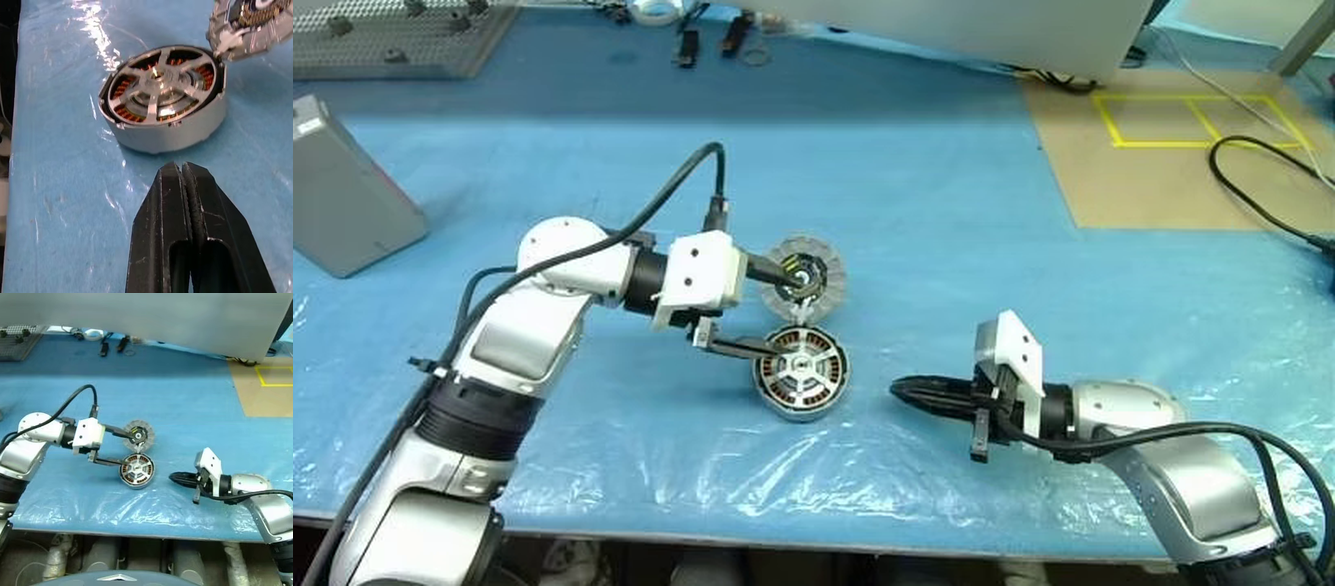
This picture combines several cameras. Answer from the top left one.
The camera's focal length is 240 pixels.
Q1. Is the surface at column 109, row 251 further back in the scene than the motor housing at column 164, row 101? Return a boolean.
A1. False

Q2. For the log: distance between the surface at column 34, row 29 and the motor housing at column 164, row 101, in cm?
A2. Around 39.8cm, point to point.

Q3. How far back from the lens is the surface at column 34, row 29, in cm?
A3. It's roughly 43.9cm from the lens.

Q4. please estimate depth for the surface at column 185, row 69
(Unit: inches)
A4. Its depth is about 6.8in.

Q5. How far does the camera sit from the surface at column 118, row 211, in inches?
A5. It's roughly 6.0in from the lens.

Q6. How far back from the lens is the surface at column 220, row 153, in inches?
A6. Somewhere near 6.3in.

